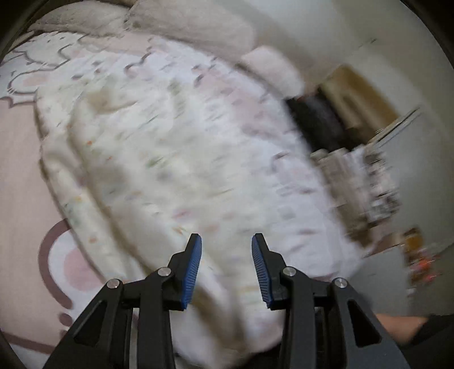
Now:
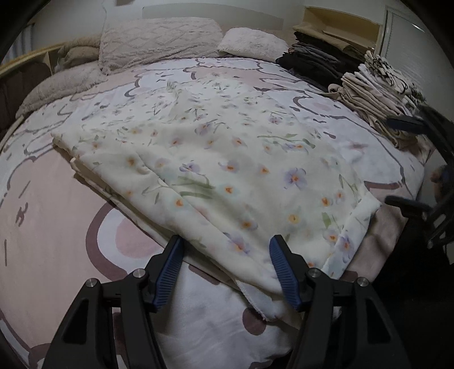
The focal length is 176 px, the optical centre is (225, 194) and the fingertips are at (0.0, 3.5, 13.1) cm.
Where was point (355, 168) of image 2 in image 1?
[293, 257]
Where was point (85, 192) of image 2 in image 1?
[43, 194]
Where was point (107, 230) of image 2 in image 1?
[58, 251]
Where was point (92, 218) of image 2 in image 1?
[46, 231]
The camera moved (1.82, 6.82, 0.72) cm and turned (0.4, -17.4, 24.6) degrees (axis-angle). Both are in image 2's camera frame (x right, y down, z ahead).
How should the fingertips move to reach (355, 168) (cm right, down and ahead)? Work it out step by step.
Same point in image 1: (293, 257)
Lens distortion: too large to triangulate
Depth by eye: about 19.2 cm
Right of the camera: about 18.2 cm
Down from the camera: about -3.7 cm
From the fingertips = (right, down, depth) - fingertips = (18.2, -3.7, 19.2) - (0.0, 3.5, 13.1) = (18.2, -7.2, 6.1) cm
Would the fingertips close on that exact spot? no
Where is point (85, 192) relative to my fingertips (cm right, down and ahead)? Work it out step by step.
Same point in image 1: (43, 194)
Lens distortion: too large to triangulate
Depth by eye: about 13.5 cm
Right of the camera: about -14.1 cm
Down from the camera: about -0.3 cm
From the fingertips = (right, down, depth) - fingertips = (-14.1, -0.3, 13.5) - (0.0, 3.5, 13.1) = (-14.1, -3.8, 0.4) cm
Would the fingertips close on that exact spot? no
